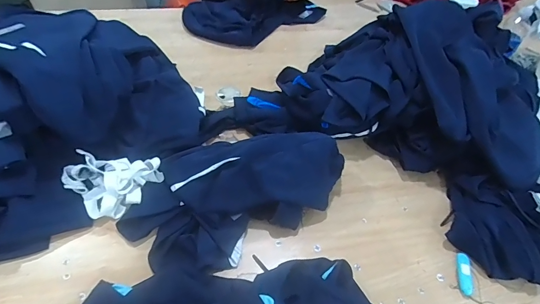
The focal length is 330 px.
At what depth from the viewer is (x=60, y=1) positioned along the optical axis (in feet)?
6.022

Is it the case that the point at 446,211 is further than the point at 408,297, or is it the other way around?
the point at 446,211

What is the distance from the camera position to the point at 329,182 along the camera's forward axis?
1.943 feet

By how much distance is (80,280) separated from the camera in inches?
20.62

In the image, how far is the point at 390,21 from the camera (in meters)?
0.732

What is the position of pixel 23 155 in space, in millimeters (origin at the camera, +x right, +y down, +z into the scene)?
(-401, 6, 564)

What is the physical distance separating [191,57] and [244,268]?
0.612 meters

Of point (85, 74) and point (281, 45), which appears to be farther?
point (281, 45)

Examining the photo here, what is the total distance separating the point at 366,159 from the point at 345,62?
0.738 ft

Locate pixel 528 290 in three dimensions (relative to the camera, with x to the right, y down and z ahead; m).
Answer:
(0.407, 0.217, 0.505)

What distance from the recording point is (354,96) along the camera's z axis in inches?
25.26

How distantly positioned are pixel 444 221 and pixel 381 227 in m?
0.115

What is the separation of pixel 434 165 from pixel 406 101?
0.136m

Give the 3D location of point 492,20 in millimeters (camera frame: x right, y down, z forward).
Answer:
(437, -258, 622)

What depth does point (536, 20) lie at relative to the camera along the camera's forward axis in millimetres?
834

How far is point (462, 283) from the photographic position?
0.510 metres

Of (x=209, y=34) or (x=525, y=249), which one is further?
(x=209, y=34)

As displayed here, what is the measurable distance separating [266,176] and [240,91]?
1.066ft

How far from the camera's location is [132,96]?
654mm

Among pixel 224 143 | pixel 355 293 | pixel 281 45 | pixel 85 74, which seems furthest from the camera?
pixel 281 45

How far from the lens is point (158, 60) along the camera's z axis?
79.4 centimetres

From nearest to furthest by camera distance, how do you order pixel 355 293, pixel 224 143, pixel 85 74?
pixel 355 293, pixel 85 74, pixel 224 143

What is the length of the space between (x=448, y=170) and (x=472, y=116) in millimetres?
108
